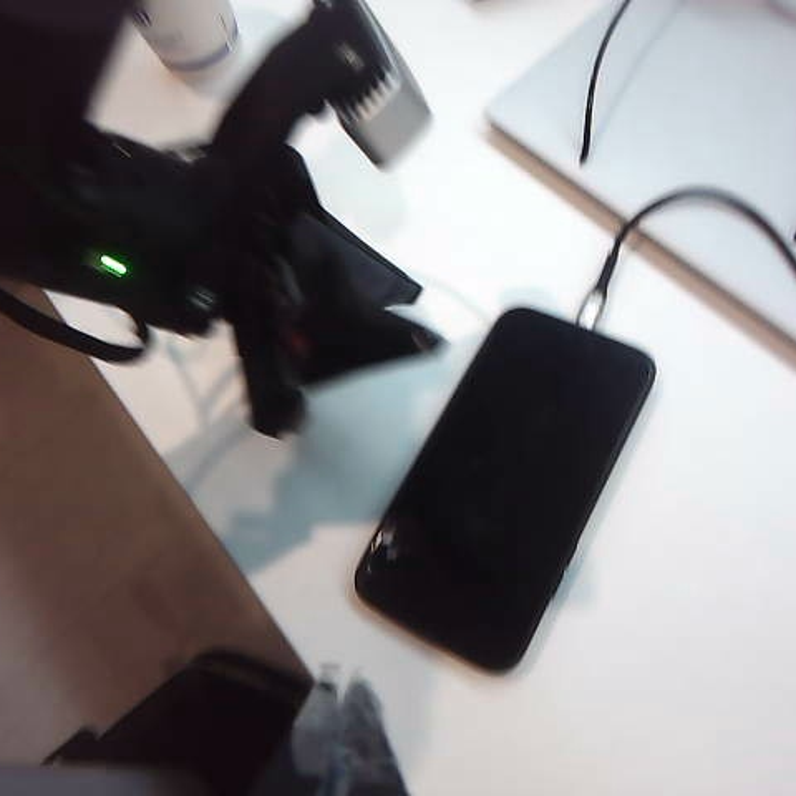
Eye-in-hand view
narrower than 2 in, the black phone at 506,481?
no
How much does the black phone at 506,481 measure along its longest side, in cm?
16.1 cm
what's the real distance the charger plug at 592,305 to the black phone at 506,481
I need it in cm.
10.2 cm
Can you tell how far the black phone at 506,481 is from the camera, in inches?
13.4 in
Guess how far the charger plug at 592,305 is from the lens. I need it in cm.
37.4 cm
